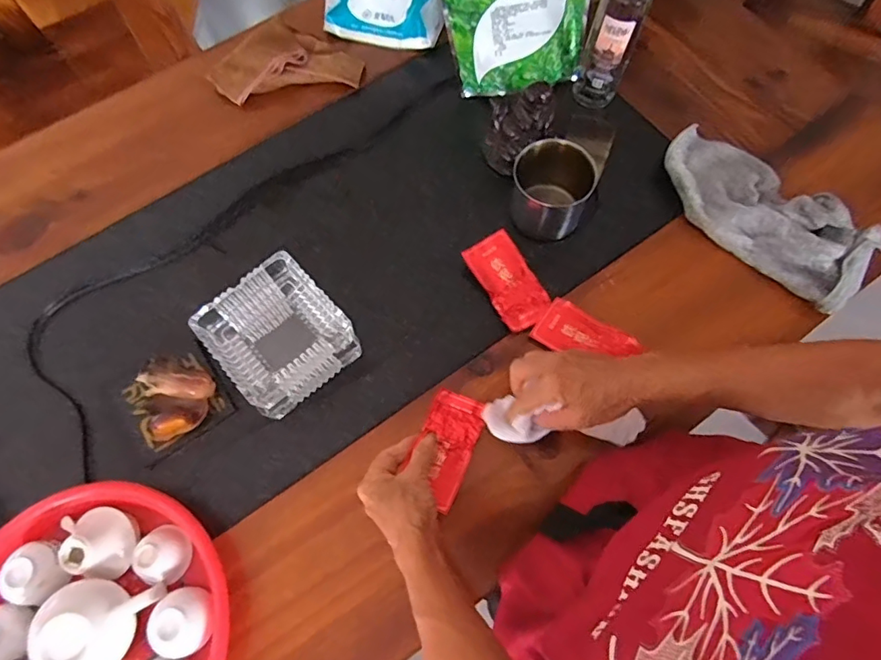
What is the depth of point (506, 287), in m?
0.57
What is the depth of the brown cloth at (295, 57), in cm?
70.0
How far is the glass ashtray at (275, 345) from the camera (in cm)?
54.0
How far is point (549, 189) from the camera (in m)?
0.54
